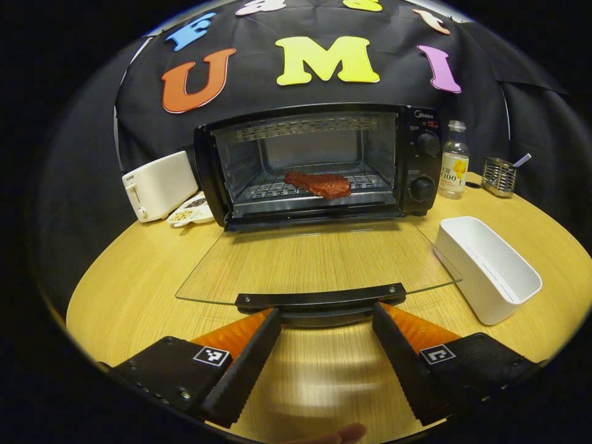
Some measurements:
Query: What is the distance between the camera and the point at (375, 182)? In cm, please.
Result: 30.4 cm.
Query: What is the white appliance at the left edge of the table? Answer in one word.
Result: Toaster
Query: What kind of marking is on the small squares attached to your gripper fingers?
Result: They have black-and-white blocky patterns, like fiducial markers.
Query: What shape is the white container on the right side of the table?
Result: It is a long rectangular box with an open top and rounded corners.
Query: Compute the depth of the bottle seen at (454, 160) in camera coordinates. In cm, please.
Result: 26.8 cm.
